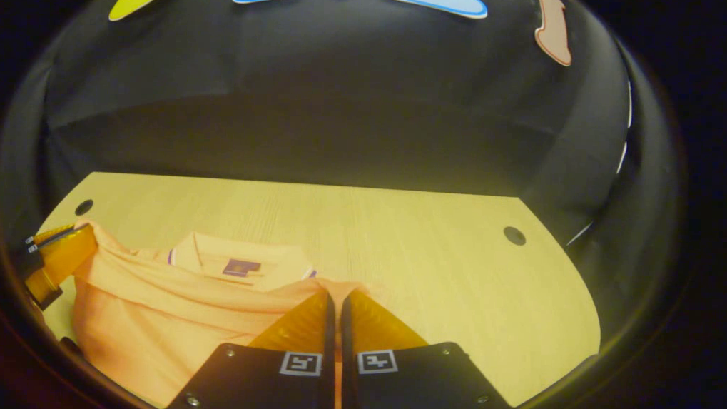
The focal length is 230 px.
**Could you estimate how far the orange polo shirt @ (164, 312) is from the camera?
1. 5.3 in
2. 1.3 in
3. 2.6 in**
1

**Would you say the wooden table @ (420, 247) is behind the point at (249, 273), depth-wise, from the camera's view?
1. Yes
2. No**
1

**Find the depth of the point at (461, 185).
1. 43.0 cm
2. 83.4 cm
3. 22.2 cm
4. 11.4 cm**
1

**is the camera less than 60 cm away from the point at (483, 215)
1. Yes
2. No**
1

